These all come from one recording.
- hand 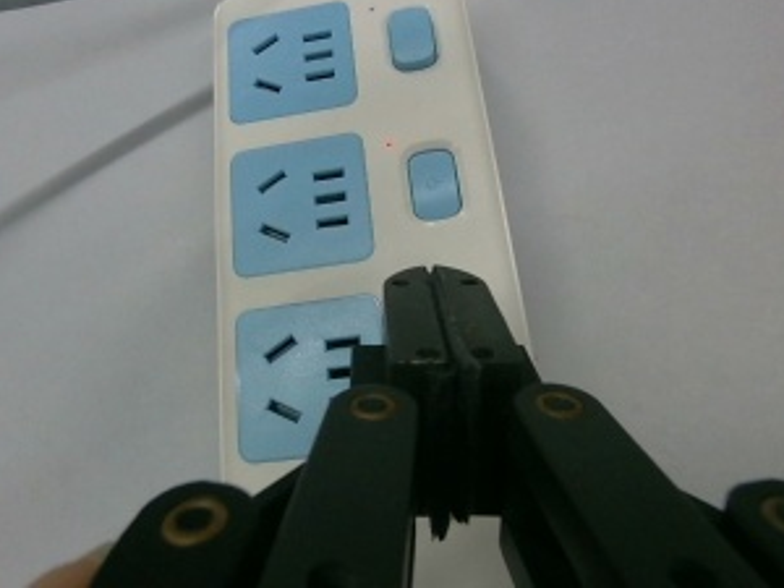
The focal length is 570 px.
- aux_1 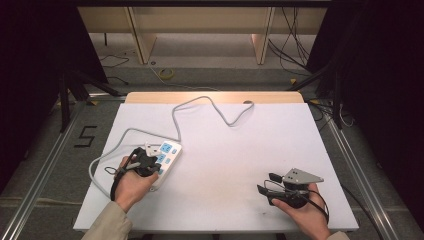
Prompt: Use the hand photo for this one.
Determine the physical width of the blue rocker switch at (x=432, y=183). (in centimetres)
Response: Around 1.1 cm, I'd say.

